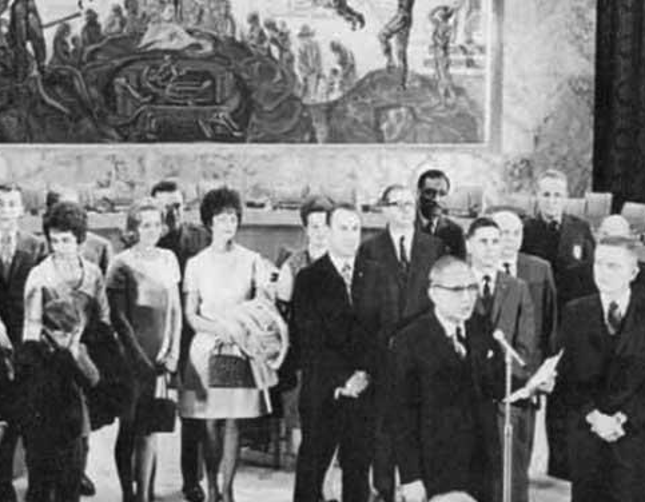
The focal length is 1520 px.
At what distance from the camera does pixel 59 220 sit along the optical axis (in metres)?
8.14

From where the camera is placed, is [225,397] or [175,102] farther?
[175,102]

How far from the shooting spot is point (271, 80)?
16829mm

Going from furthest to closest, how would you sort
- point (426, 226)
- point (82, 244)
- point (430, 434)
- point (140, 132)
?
point (140, 132) > point (426, 226) > point (82, 244) > point (430, 434)

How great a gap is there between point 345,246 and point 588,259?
2150 mm

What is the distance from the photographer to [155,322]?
28.6 ft

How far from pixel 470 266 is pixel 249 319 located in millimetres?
1318

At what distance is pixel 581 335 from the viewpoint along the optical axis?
23.6ft

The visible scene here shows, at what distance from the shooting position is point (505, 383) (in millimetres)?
7605

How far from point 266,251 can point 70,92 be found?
9.95 feet

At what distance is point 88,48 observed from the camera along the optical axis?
16428mm

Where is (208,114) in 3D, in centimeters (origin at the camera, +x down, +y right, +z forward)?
(-151, -125, 1672)

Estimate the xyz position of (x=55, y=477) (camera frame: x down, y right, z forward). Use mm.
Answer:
(1165, -1374, 7784)

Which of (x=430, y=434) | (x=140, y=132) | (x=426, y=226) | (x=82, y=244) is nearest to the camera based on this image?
(x=430, y=434)

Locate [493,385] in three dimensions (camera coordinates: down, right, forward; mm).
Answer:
(650, 828, 7392)

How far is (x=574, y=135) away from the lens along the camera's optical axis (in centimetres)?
1743

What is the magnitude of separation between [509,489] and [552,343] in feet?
3.68

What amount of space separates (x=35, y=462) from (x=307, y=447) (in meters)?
1.40

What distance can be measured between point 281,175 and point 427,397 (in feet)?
32.9

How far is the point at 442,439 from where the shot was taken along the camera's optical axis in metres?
7.01

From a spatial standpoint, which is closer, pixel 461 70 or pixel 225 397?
pixel 225 397

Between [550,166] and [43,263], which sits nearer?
[43,263]

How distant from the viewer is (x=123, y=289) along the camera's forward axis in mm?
8714
